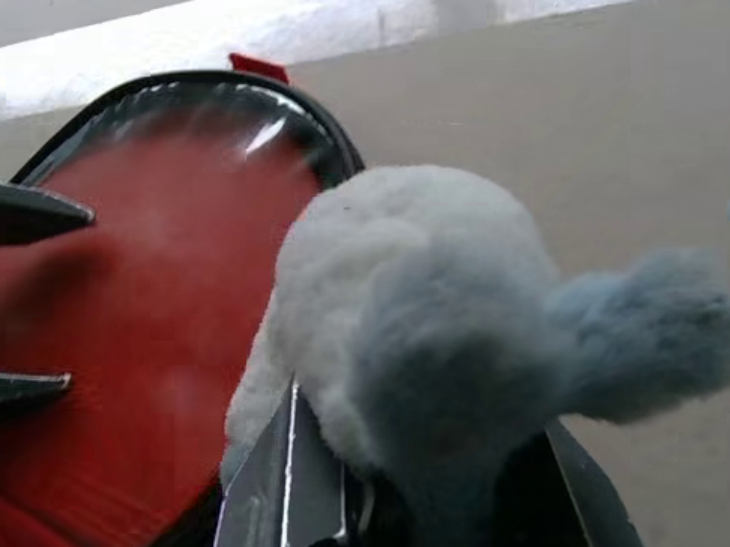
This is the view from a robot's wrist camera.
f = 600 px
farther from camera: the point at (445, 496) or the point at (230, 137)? The point at (230, 137).
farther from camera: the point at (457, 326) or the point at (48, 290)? The point at (48, 290).
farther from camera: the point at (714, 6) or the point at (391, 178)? The point at (714, 6).
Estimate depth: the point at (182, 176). It's about 19.6 cm away.
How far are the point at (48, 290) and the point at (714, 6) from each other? That's roughly 22.1 cm.
